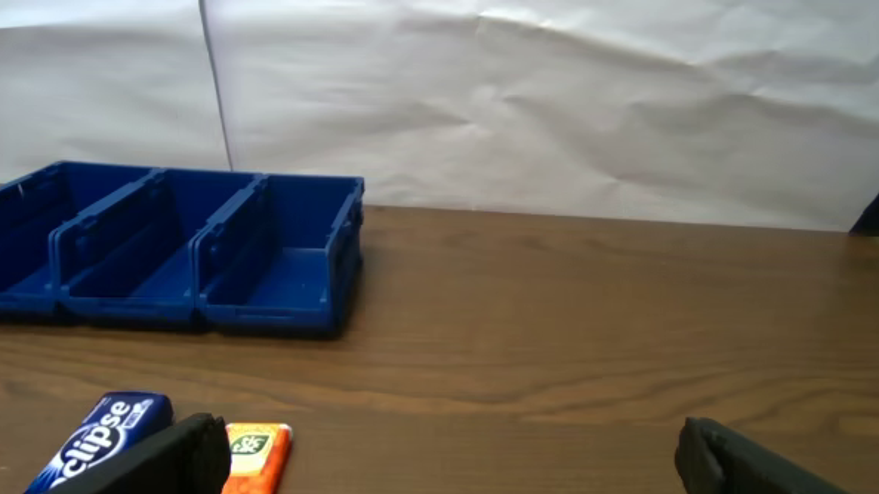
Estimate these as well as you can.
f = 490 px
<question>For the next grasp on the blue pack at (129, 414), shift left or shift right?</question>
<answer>left</answer>
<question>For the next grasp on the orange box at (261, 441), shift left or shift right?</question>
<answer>left</answer>
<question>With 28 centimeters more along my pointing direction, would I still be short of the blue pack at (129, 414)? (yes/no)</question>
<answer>No.</answer>
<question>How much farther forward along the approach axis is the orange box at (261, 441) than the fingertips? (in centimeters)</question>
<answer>11.8</answer>
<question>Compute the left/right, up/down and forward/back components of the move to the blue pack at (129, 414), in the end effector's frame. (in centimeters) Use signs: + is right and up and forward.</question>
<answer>(-18.9, -12.8, 12.5)</answer>
